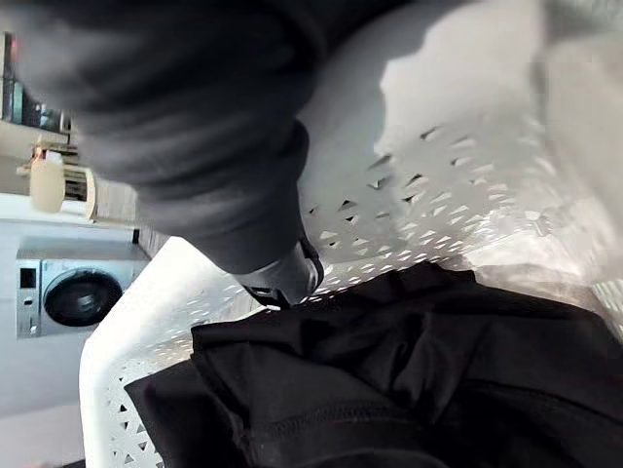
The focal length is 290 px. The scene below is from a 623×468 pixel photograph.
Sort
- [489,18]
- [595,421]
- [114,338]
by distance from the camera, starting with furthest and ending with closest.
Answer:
[114,338] → [595,421] → [489,18]

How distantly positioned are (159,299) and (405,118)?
107mm

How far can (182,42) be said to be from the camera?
1.44 inches

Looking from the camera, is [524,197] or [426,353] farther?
[426,353]

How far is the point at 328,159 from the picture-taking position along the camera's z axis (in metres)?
0.072

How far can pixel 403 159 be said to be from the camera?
8.0 cm

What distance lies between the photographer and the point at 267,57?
0.137 ft

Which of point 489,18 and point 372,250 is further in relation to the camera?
point 372,250

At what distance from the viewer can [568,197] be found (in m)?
0.077

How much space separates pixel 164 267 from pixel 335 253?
0.215 ft

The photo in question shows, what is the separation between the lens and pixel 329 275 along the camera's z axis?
0.138 metres

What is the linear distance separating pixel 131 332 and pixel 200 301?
0.047 m

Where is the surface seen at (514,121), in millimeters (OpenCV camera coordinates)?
(55, -33, 77)

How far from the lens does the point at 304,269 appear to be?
3.73 inches

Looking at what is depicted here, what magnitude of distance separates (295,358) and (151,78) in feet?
0.379

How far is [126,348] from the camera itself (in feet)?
0.498

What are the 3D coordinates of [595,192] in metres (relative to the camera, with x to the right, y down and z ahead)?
(0.072, -0.013, 0.072)

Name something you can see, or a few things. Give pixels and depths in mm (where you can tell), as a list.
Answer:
- washing machine (73, 293)
- black garment (389, 381): 126 mm
